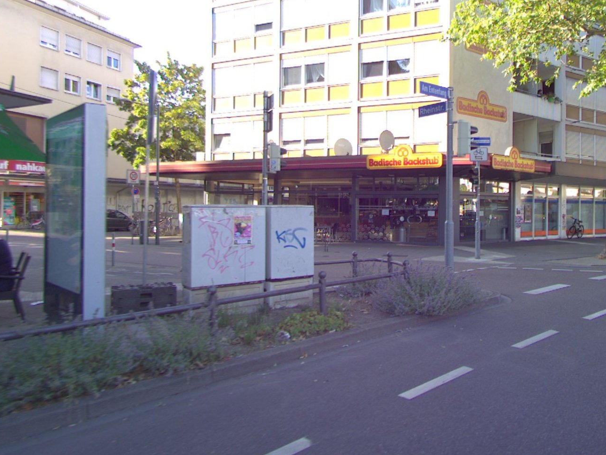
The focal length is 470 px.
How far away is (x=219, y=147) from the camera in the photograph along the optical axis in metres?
24.5

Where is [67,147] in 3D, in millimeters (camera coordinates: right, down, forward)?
(-18508, -6134, 38035)

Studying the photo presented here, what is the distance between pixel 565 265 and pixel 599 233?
16448 millimetres

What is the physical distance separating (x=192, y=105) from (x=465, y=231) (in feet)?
57.4

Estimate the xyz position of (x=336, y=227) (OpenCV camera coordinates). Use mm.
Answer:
(1555, 10, 21065)

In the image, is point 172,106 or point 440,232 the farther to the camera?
point 172,106

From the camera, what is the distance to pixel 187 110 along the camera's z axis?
31.7 meters

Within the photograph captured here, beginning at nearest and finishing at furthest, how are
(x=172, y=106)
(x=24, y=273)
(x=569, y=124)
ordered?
(x=24, y=273)
(x=569, y=124)
(x=172, y=106)

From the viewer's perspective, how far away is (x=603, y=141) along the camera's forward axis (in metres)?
25.6

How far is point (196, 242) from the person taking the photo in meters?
6.41

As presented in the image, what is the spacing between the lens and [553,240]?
20854mm

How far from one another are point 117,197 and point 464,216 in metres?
30.9

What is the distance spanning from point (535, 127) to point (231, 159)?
50.3 feet

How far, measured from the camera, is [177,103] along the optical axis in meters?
28.3

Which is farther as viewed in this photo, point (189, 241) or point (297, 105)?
point (297, 105)

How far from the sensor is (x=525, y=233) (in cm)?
2239

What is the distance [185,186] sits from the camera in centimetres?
4746

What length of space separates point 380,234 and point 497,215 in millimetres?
5888

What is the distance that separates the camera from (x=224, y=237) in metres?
6.65

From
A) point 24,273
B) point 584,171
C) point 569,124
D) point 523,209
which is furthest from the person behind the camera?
point 569,124

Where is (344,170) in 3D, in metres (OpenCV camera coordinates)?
(1.79, -2.33, 19.87)

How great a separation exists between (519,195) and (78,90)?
34.2 m
